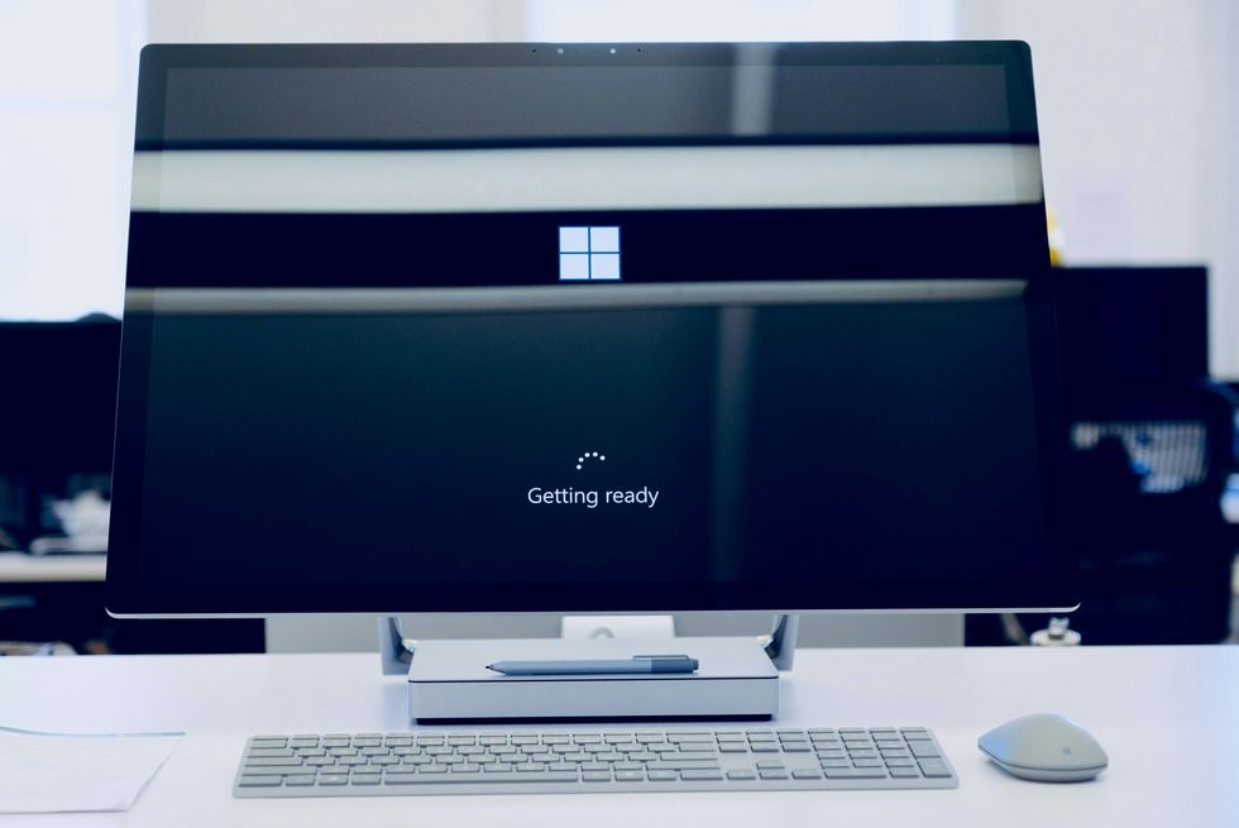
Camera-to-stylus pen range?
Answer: Somewhere near 117.0 cm.
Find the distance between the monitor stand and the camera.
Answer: 115.7 cm from the camera.
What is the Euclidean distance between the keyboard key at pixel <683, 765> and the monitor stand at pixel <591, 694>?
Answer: 11.9 cm or so.
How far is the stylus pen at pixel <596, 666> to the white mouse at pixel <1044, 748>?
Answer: Straight line: 29.4 cm.
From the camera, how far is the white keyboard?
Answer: I'd estimate 106.1 cm.
